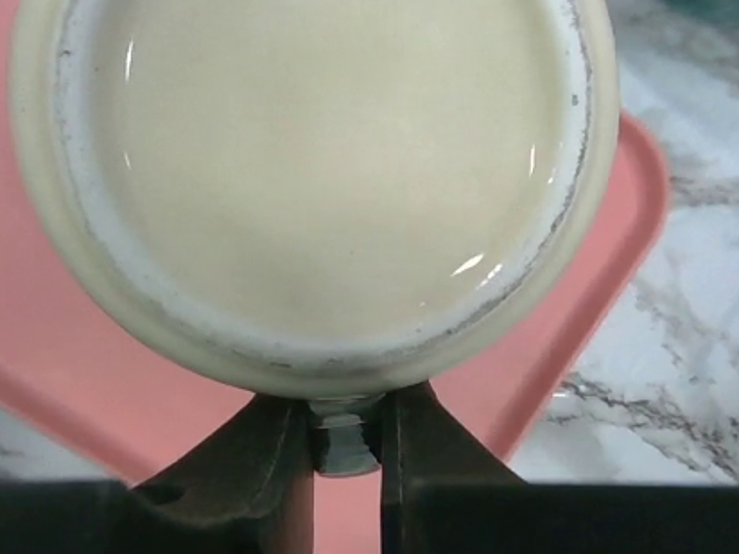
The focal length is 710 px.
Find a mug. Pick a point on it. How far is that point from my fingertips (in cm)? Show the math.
Where the fingertips would meet: pixel (354, 360), depth ≈ 14.9 cm
Mug: pixel (312, 67), depth ≈ 9.2 cm
Forward = object depth - fingertip depth = 9.2 - 14.9 = -5.7 cm
Right of the fingertips ≈ -0.3 cm
Down from the fingertips ≈ -4.6 cm
Distance = sqrt(forward^2 + right^2 + down^2) = sqrt((-5.7)^2 + (-0.3)^2 + (-4.6)^2) = 7.3 cm
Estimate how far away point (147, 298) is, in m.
0.093
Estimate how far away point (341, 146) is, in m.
0.094
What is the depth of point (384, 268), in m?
0.098
